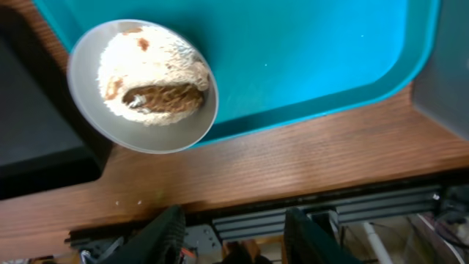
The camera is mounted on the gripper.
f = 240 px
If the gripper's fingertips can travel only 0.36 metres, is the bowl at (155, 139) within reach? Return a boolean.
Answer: true
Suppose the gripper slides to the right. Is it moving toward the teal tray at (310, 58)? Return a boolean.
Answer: true
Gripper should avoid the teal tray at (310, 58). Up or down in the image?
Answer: down
